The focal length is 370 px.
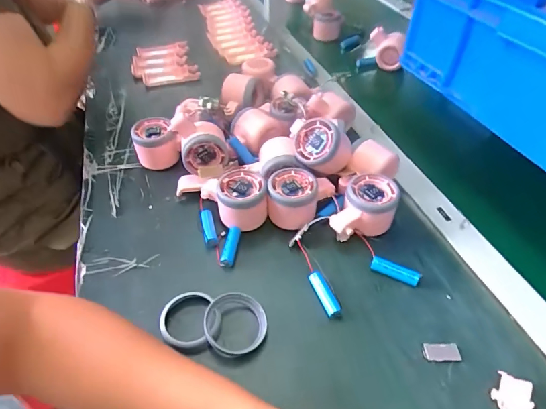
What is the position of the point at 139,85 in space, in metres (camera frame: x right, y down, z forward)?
(-0.256, -0.228, 0.715)

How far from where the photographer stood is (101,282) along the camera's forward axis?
1.305 feet

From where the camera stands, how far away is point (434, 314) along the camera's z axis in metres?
0.367

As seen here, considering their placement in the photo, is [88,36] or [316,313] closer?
[316,313]

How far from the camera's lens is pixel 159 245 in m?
0.430

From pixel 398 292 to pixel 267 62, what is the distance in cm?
43.3

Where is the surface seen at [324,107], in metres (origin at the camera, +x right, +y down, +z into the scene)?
(0.074, -0.140, 0.540)

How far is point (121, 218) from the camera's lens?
0.462 metres

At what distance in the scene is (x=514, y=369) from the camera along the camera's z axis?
1.075 feet

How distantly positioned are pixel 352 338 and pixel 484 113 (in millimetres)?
299

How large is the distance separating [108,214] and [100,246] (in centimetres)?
5.1

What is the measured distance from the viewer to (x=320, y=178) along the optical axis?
0.463m

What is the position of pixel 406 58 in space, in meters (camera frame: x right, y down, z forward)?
(0.176, -0.192, 0.491)

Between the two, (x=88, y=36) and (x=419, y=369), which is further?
(x=88, y=36)

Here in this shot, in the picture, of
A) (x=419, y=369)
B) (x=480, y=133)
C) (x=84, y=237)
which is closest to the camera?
(x=419, y=369)

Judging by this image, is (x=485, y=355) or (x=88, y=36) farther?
(x=88, y=36)

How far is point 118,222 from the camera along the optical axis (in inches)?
18.01

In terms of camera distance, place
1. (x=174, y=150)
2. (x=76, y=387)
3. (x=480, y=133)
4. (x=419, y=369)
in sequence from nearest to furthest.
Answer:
1. (x=76, y=387)
2. (x=419, y=369)
3. (x=174, y=150)
4. (x=480, y=133)

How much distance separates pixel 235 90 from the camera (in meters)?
0.623

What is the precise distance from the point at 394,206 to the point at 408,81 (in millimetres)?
431

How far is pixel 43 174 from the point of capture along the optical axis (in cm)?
63.3

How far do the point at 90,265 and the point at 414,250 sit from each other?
14.23 inches

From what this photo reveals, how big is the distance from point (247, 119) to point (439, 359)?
0.373m
